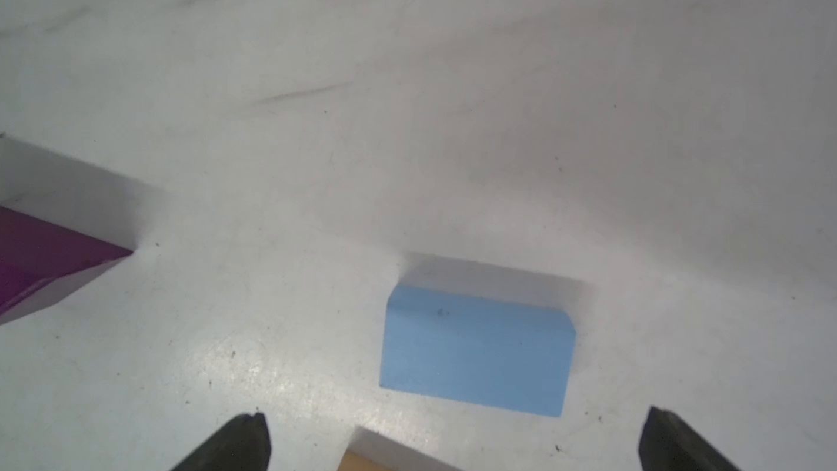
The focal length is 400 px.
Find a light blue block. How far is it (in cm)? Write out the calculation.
Location: (468, 349)
Edge pixels: (384, 334), (570, 365)
Apparent span = √((570 − 384)² + (365 − 334)²) = 189 px
Physical span ≈ 5.9 cm
Depth = focal length × physical span ÷ apparent span = 400 × 5.9 ÷ 189 = 12.5 cm
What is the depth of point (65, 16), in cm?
13.3
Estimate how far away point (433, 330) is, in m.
0.124
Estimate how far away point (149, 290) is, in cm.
14.4
